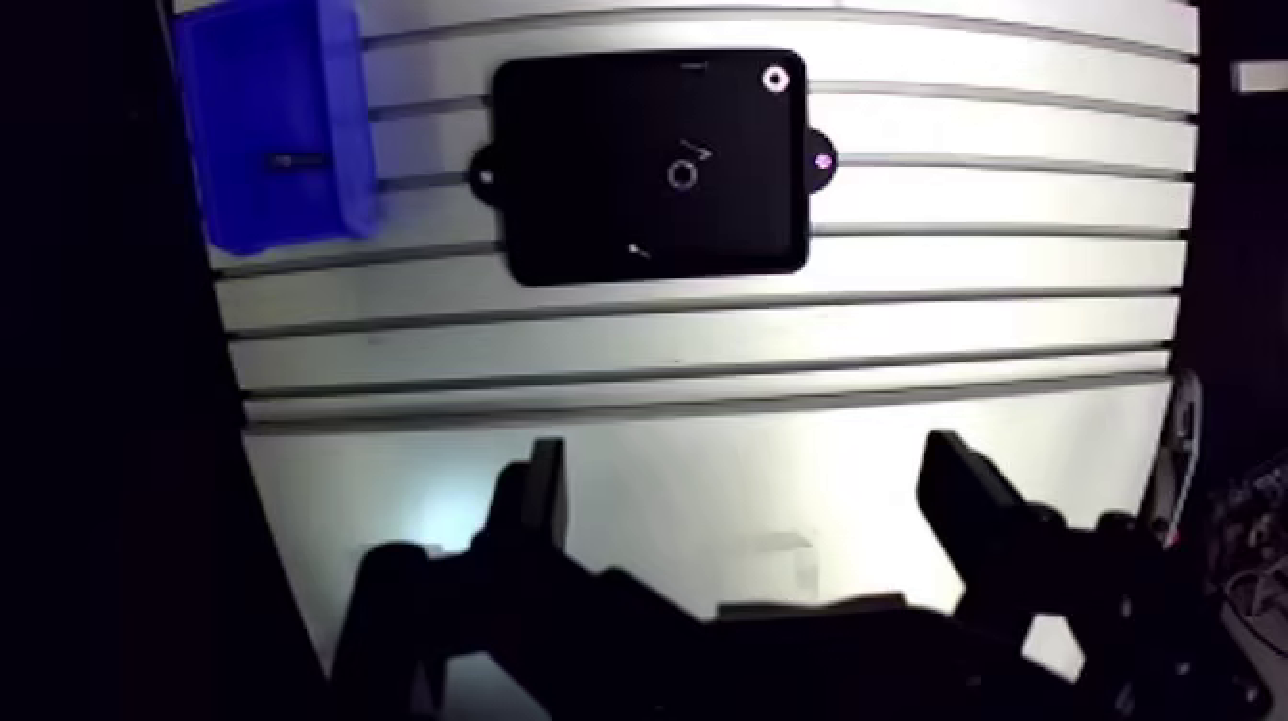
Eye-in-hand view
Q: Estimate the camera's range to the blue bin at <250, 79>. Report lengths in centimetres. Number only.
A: 44.1
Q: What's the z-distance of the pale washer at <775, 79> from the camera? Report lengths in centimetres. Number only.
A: 44.6
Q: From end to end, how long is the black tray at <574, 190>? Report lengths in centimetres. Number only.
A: 24.9
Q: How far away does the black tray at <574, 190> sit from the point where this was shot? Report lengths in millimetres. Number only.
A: 473
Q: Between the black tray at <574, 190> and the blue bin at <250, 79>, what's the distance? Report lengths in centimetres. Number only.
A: 24.6
